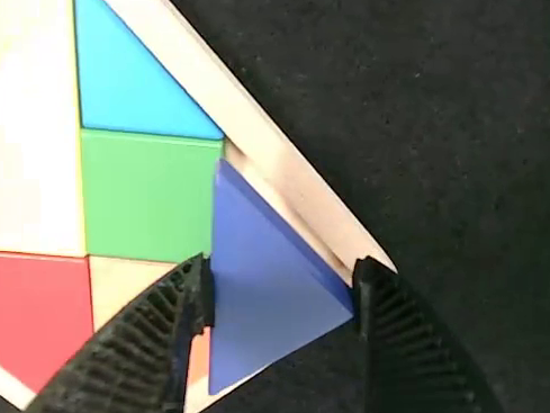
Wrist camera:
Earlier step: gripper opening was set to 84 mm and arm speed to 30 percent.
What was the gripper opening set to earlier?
The gripper opening was set to 84 mm.
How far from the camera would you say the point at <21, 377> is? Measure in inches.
~6.5 inches
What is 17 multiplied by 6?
102
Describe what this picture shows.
A gripper with black ridged fingers holds a blue triangular piece over a wooden-edged tray of colourful shapes on a dark surface.
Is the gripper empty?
No, it is holding a piece between its fingers.
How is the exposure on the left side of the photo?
Very bright and partly washed out
